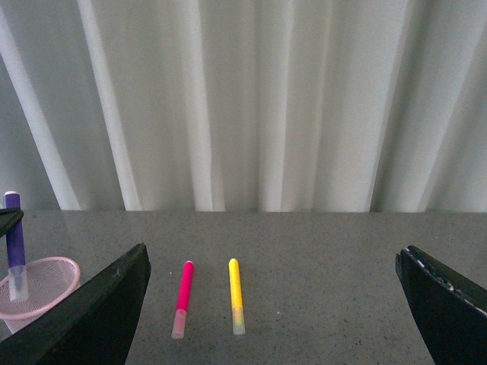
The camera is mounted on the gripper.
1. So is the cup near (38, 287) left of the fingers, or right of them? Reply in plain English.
Horizontally, the cup near (38, 287) is offset from the gripper to the left.
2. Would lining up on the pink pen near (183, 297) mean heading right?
No
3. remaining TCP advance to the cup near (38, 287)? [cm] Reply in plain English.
The cup near (38, 287) lies ahead of the gripper tips, along the gripper axis, by 18 cm.
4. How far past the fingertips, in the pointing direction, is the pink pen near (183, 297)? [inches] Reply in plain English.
The approach-axis offset between the TCP and the pink pen near (183, 297) is 9 in.
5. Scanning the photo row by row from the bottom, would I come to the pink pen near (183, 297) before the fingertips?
Yes.
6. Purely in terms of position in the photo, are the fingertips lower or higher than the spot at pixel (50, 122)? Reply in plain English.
In the photo, the fingertips appear lower than the spot at pixel (50, 122).
